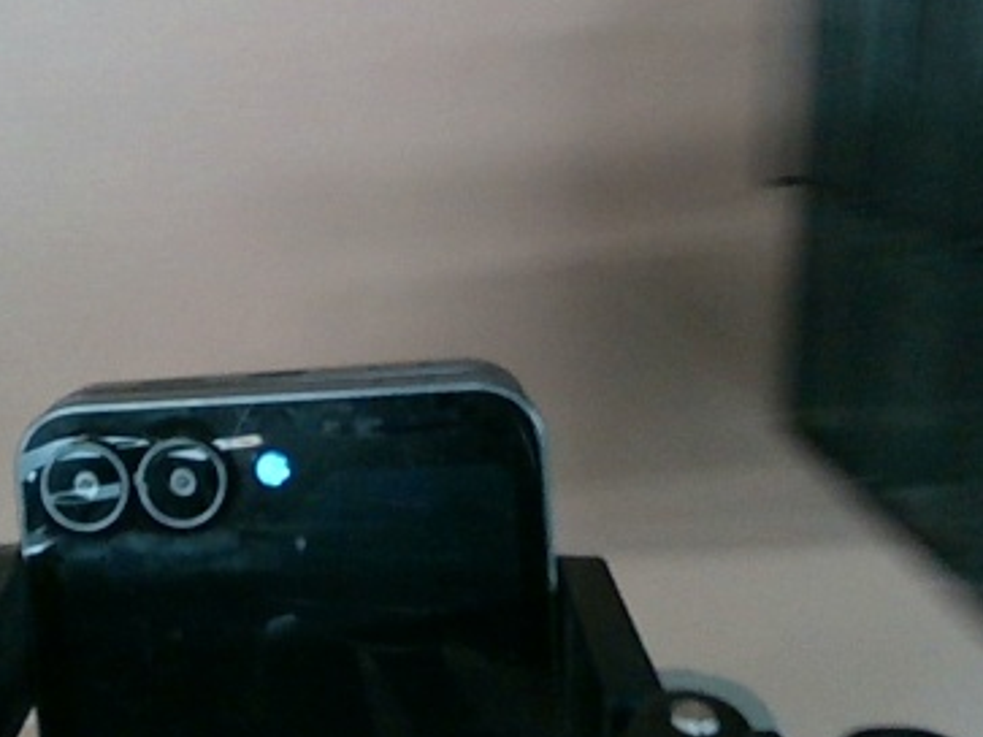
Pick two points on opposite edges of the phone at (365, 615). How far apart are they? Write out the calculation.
True size ≈ 7.0 cm
Edges: (35, 636), (554, 604)
Size in pixels = √((554 - 35)² + (636 - 604)²) = 520 px
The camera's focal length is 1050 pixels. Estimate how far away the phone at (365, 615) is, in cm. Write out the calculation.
Depth = focal length × true size / size in pixels = 1050 × 7.0 / 520 = 14.1 cm
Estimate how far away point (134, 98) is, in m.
0.394
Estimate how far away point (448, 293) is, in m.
0.413
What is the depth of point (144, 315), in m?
0.409
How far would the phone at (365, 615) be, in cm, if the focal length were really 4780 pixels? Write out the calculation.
Depth = focal length × true size / size in pixels = 4780 × 7.0 / 520 = 64.3 cm
